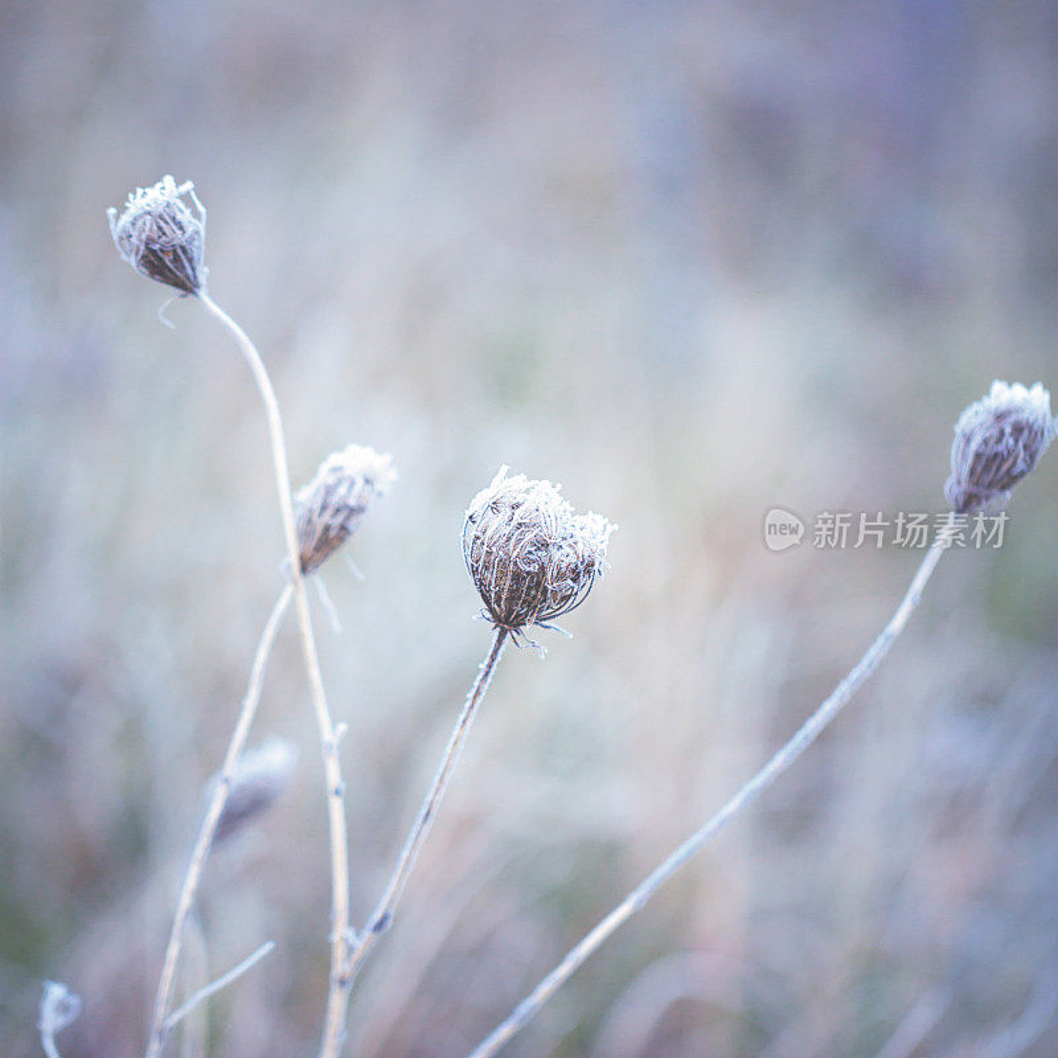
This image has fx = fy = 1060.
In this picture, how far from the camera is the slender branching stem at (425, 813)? Its depth is about 22.9 centimetres.
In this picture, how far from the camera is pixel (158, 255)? Its depth is about 25.1 centimetres.
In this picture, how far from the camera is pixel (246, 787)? Its depth is about 31.1 centimetres.
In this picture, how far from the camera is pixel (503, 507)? Its depth is about 24.3 centimetres.
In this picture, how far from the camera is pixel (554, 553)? Its depth is about 23.7 centimetres.
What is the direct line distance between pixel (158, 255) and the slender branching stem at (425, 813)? Around 14.4 centimetres, point to point.
